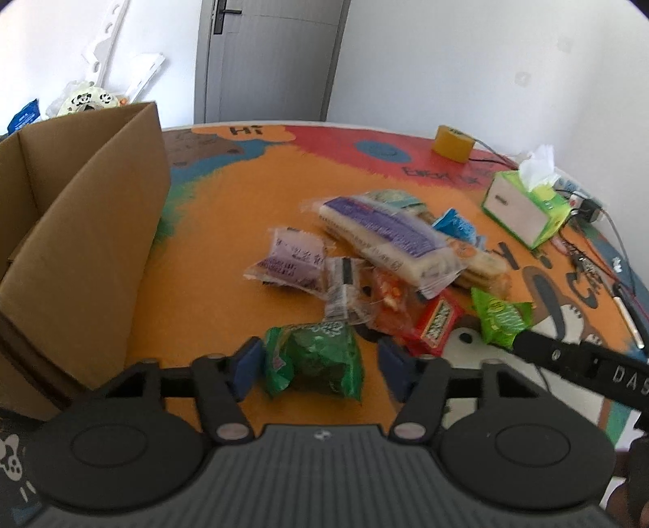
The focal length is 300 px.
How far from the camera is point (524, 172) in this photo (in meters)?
0.303

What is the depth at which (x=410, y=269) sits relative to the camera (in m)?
0.184

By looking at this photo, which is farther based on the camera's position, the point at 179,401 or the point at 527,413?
the point at 179,401

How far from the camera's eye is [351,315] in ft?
0.576

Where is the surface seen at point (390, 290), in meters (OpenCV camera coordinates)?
(0.042, 0.012, 0.182)

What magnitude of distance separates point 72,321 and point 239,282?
130mm

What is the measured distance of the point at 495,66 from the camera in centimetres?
68.5

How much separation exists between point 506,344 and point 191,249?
0.818 feet

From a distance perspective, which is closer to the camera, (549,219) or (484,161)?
(549,219)

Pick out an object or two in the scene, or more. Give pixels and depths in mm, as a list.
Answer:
- tape roll (452,144): 493 mm
- grey door (267,57): 1450 mm
- dark green snack packet (314,360): 130 mm
- open cardboard box (81,227): 88 mm
- orange cartoon mat (226,210): 262 mm

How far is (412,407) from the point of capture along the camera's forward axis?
0.070 metres

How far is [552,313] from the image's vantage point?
0.239 meters

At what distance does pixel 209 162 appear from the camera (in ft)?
1.082

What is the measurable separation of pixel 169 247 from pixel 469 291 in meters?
0.248

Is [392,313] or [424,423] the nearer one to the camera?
[424,423]

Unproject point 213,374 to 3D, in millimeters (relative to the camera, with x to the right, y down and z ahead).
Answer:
(-34, 32, 86)

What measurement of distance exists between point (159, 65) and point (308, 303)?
1707 millimetres

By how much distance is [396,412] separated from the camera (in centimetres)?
15.3
